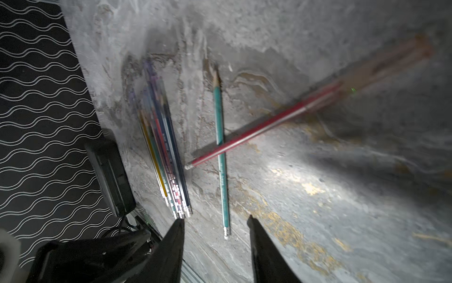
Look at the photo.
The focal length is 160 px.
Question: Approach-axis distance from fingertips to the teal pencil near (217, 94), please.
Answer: 8.7 cm

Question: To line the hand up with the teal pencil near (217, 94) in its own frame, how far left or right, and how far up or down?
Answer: 0.3 cm left, 5.6 cm up

